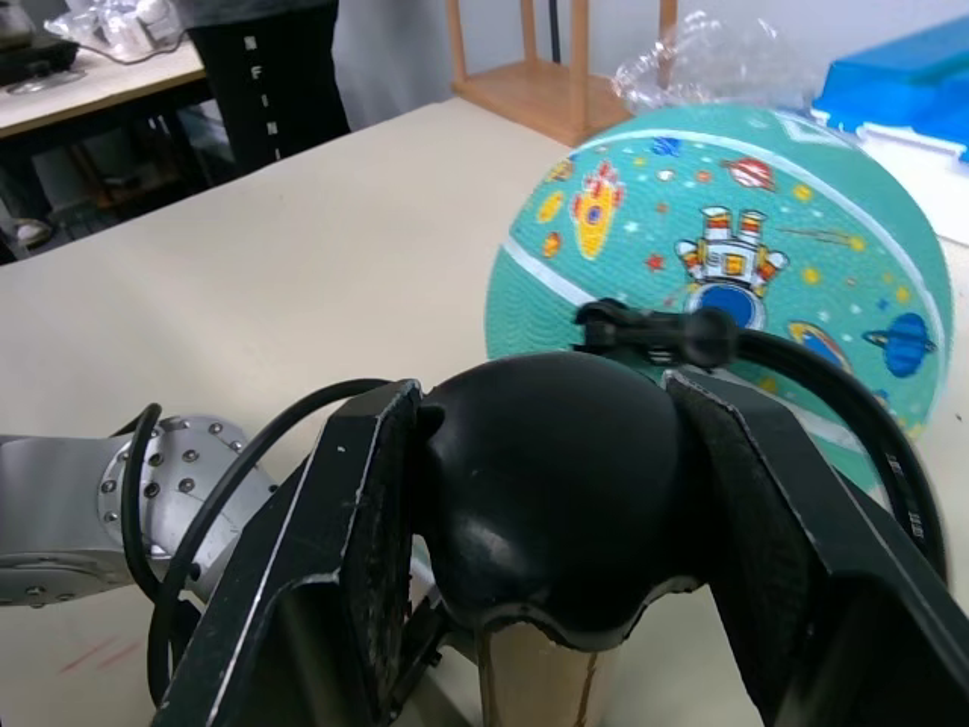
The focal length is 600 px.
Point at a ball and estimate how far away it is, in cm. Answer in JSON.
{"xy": [748, 212], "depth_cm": 18.4}
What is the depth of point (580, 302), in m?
0.197
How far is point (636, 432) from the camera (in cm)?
8.1
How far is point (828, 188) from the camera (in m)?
0.187
